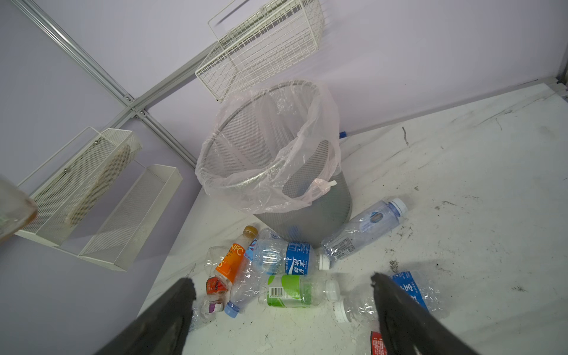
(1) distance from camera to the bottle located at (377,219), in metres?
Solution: about 0.397 m
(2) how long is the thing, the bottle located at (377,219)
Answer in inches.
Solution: about 7.1 in
